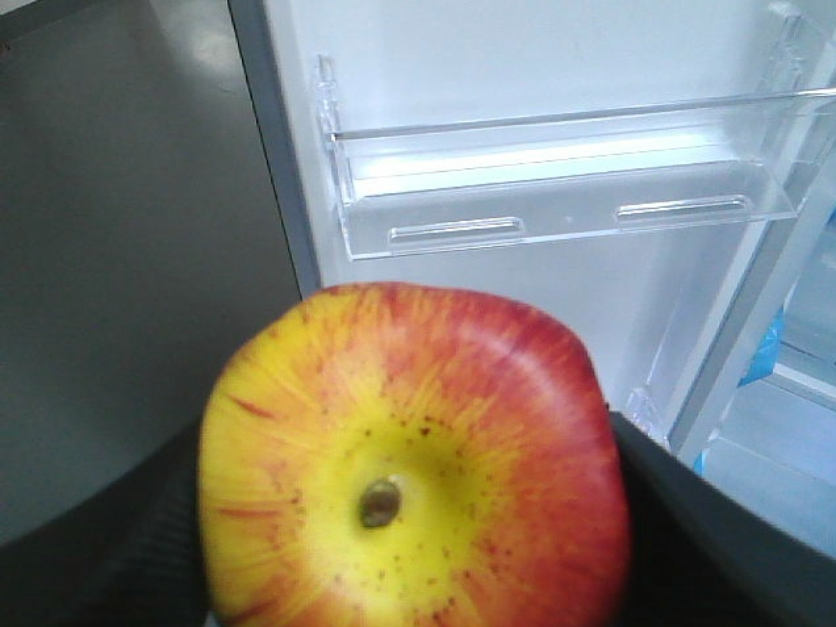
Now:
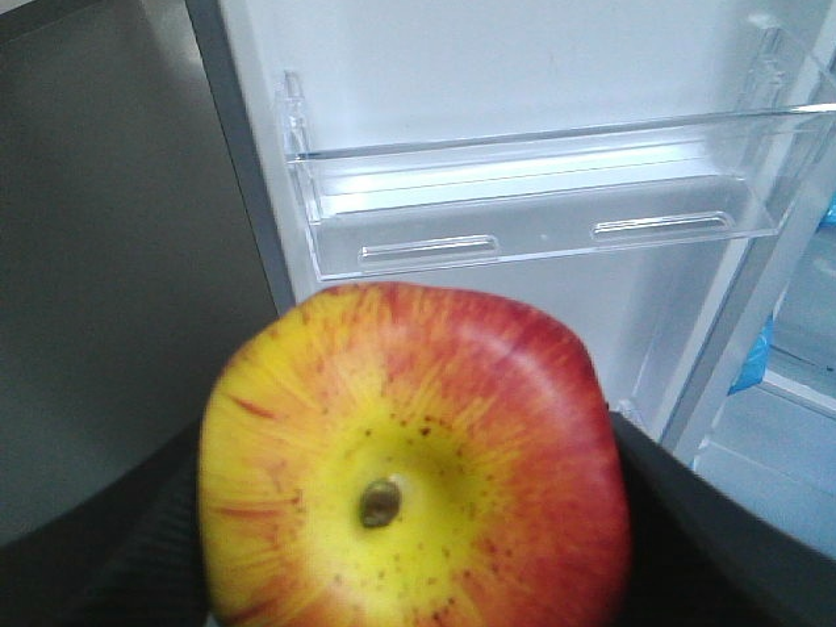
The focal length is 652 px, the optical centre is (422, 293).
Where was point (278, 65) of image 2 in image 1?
[313, 50]
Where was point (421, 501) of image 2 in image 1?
moved
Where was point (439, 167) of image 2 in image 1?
[465, 151]
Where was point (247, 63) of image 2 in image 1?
[287, 46]
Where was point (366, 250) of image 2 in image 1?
[395, 231]
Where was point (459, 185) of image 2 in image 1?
[484, 169]
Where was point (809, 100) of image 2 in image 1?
[828, 84]
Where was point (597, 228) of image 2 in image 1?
[620, 210]
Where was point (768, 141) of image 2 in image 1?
[787, 126]
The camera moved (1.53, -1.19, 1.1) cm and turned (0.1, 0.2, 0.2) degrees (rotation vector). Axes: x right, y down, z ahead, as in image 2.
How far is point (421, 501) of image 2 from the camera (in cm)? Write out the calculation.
Match in image 1: it moved, so can't triangulate
Estimated depth ~ 8.9 cm
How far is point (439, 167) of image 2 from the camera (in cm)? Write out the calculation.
Match in image 1: (465, 151)
Lens distortion: small
Corrected for the turn = (465, 151) rotated by (-0.1, -0.2, -0.2) degrees = (462, 152)
Parallax in x = 462 - 439 = 23 px
Pixels from centre = 462 - 422 = 40 px
Depth = (focal length * move right - pixels from centre * move ahead) / parallax = (652 * 1.53 - 40 * 1.1) / 23 = (997.56 - 44) / 23 = 953.56 / 23 = 41.5 cm
